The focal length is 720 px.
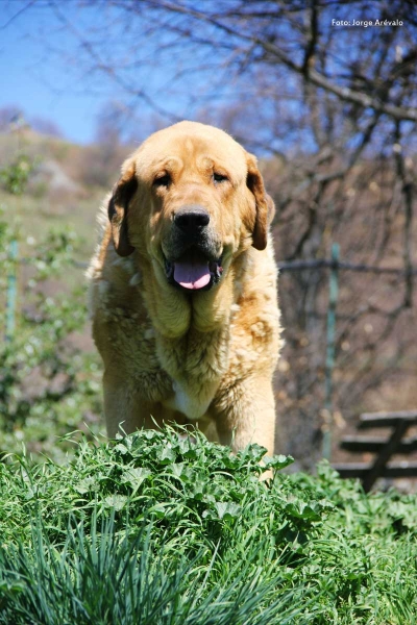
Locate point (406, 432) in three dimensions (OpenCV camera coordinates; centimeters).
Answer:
(213, 130, 776)

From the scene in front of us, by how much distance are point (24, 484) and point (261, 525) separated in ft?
3.19

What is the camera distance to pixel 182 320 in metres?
3.93

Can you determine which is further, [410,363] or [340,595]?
[410,363]

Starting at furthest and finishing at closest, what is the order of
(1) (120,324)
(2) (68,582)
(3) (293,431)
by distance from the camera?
(3) (293,431) > (1) (120,324) > (2) (68,582)

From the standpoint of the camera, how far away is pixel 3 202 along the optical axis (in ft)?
25.5

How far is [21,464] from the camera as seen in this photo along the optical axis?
9.85ft

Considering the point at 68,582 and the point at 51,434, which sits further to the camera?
the point at 51,434

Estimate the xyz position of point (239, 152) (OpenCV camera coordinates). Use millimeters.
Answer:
(173, -901, 4047)

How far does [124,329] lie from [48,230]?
11.9 ft

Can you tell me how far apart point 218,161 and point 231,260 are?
1.83 ft

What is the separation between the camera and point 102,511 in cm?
269

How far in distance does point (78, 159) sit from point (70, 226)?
958 inches

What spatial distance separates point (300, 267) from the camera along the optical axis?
776 cm

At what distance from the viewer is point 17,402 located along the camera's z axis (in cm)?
712

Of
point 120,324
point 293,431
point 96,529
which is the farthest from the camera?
point 293,431

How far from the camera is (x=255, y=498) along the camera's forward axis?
292cm

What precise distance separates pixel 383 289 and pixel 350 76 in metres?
2.92

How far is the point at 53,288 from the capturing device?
8.72 m

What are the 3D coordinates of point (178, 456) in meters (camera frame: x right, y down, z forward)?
(-0.12, 0.60, 2.98)

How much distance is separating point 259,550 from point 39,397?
4.86 metres

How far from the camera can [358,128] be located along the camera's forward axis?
25.8 feet
